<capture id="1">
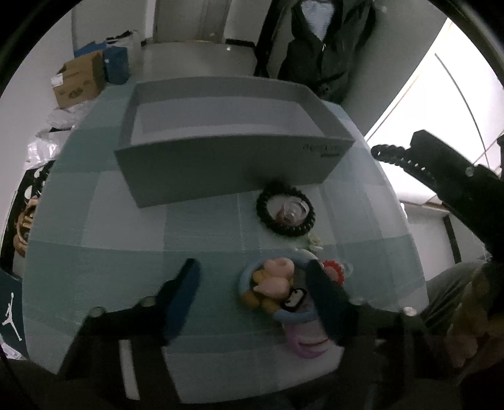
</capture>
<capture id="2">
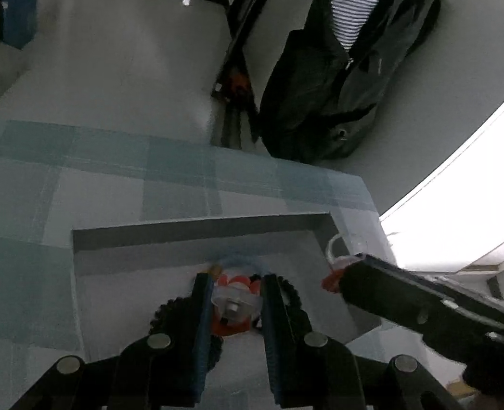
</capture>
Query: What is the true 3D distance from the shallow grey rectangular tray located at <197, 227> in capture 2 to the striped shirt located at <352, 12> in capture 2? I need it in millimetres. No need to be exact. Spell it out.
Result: four hundred sixteen millimetres
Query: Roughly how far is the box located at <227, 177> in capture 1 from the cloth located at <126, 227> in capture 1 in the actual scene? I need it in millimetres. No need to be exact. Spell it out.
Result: eighty-eight millimetres
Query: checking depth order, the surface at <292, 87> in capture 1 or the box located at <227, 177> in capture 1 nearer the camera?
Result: the box located at <227, 177> in capture 1
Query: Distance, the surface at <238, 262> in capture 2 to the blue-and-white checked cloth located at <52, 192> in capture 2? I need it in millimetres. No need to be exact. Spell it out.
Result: one hundred sixty-one millimetres
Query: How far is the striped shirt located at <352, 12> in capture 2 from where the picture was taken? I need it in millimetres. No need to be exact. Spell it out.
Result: three hundred seventy-one millimetres
